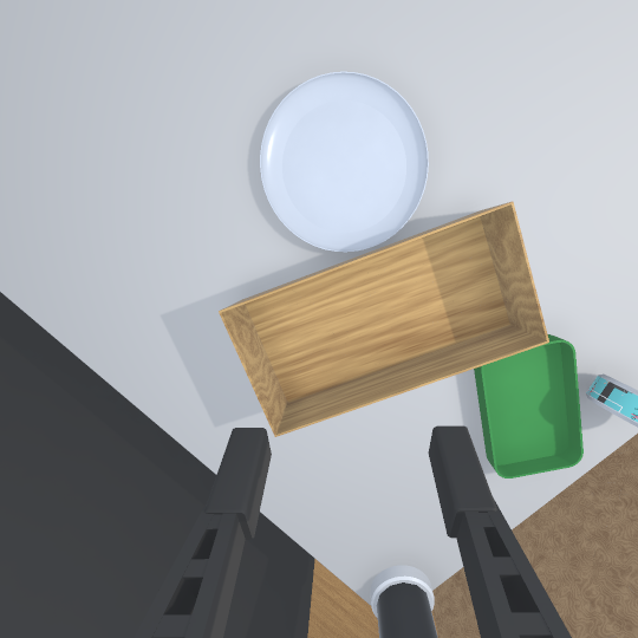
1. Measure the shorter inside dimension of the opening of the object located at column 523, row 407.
10.7 centimetres
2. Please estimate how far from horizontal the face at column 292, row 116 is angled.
21°
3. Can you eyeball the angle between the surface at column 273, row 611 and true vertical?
0°
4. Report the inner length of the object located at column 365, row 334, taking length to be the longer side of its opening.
29.5 centimetres
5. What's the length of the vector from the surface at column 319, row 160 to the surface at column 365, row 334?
20.8 centimetres
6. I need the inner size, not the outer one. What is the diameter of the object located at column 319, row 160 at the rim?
18.0 centimetres
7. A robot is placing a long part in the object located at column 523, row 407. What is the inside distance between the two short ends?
16.5 centimetres
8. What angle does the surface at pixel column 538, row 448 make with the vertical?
90°
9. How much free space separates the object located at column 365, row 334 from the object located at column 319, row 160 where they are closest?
0.5 centimetres
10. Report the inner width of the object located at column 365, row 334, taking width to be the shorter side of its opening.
14.0 centimetres
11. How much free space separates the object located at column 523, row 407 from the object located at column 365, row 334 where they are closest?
1.6 centimetres
